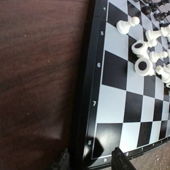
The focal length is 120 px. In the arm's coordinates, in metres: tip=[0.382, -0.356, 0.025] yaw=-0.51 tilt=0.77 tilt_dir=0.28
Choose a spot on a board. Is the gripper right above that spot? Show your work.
Board: pixel (90, 108)
Spot straight below the gripper: (90, 152)
Offset right in the picture ≈ 0.000 m
Offset up in the picture ≈ 0.038 m
Picture right, in the arm's axes = (cos(yaw), sin(yaw)) = (cos(-0.51), sin(-0.51)) = (0.873, -0.488)
Picture up, in the arm's axes = (-sin(yaw), cos(yaw)) = (0.488, 0.873)
Move = offset right × picture right + offset up × picture up = 0.000 × (0.873, -0.488) + 0.038 × (0.488, 0.873) = (0.019, 0.033) m
New position = tip + move = (0.382, -0.356) + (0.019, 0.033) = (0.401, -0.323) m
Distance to move = √(0.019² + 0.033²) = 0.038 m
Lined up (within 0.02 m)? 0.038 ≥ 0.02, so no
